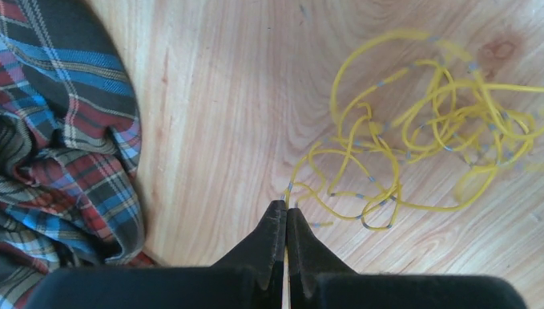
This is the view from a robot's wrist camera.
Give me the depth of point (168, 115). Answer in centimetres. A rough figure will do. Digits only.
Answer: 21
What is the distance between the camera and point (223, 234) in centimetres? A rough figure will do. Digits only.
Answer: 24
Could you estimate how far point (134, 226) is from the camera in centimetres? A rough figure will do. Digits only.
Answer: 25
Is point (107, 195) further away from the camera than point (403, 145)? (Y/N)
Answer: Y
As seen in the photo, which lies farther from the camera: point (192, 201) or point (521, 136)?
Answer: point (192, 201)
